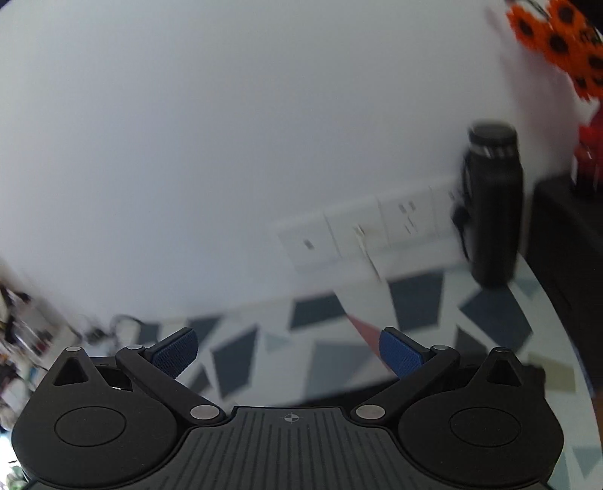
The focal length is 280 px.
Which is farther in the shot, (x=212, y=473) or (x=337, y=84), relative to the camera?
(x=337, y=84)

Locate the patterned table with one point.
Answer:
[339,358]

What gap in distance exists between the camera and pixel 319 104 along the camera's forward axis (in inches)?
13.73

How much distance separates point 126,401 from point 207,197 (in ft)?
1.402

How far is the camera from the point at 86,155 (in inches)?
15.49

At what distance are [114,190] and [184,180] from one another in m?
0.148

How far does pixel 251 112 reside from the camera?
1.205ft

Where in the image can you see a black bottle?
(494, 211)

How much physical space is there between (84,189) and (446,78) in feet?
2.128

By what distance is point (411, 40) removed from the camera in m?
0.268

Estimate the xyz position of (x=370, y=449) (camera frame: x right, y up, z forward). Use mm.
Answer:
(16, -37, 45)

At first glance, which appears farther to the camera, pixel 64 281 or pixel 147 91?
pixel 64 281

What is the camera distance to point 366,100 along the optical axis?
1.098 ft

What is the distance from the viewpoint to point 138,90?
1.106 ft

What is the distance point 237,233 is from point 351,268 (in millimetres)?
205

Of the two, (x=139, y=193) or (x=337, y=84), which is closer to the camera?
(x=337, y=84)

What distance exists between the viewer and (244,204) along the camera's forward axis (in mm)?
449

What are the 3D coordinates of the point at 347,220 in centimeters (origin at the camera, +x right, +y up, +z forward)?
(9.4, 6.8, 43.8)

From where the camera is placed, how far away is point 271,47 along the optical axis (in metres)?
0.301
